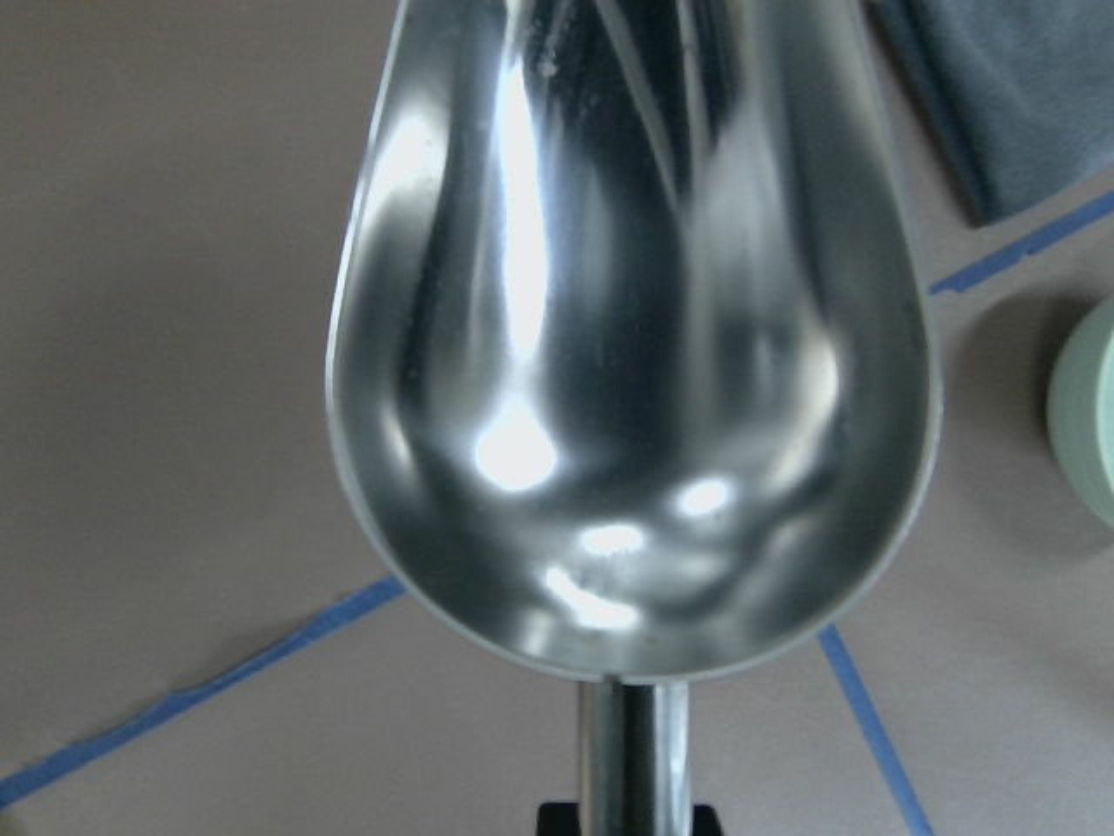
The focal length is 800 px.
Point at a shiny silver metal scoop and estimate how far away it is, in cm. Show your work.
Pixel: (632, 392)
Endpoints: (328, 376), (932, 376)
Size in pixels = 932 - 328 = 604 px
Physical size ≈ 10.8 cm
Distance from the camera = focal length × physical size / size in pixels = 800 × 10.8 / 604 = 14.3 cm
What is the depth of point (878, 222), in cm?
14.9
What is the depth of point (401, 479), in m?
0.140
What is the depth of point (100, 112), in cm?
30.6
